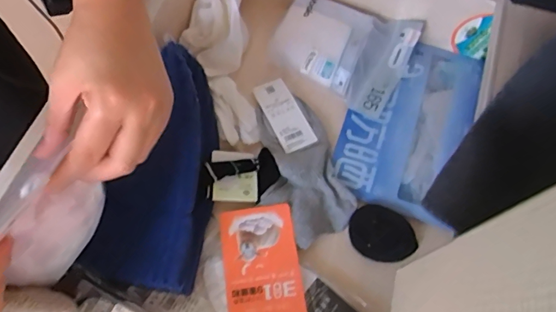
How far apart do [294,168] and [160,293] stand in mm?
196

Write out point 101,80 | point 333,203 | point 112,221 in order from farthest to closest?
point 333,203
point 112,221
point 101,80

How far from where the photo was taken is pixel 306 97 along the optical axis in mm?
542

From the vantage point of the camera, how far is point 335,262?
47.8 cm

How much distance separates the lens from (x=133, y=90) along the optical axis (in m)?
0.283

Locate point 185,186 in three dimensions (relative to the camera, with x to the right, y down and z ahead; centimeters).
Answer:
(-9.3, 3.1, 43.0)

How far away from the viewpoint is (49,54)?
59.0cm

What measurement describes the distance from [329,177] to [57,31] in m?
0.426

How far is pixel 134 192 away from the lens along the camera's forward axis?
0.421m

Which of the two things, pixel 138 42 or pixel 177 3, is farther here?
pixel 177 3

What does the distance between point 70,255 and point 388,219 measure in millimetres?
320

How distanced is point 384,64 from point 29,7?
1.594ft

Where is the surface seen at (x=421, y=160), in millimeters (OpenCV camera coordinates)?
(172, 5, 510)

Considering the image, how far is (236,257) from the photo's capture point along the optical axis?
0.455 meters

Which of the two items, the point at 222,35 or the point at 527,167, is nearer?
the point at 527,167

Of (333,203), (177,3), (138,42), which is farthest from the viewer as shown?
(177,3)

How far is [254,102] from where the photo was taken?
53.3 centimetres

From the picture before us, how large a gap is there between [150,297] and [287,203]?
0.173 m

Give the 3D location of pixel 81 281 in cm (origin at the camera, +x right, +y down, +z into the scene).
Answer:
(-18.9, 12.1, 40.9)

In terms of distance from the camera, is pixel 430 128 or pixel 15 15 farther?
pixel 15 15

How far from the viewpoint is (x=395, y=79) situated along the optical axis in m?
0.528

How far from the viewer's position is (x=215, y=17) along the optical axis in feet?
1.698

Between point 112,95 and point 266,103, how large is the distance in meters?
0.277
